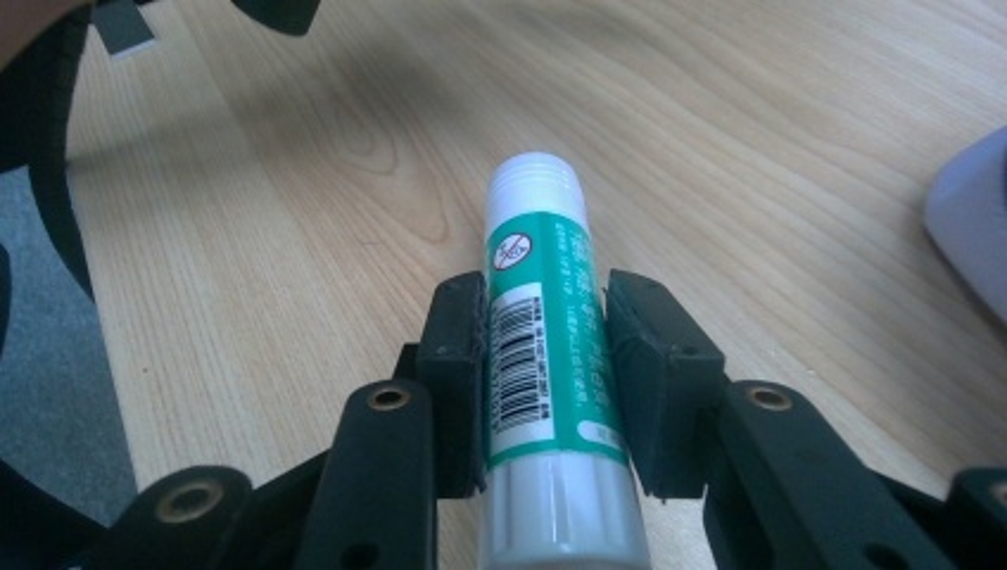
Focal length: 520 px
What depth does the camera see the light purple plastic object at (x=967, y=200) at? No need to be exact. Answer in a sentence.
The camera sees the light purple plastic object at (x=967, y=200) at a depth of 120 millimetres.
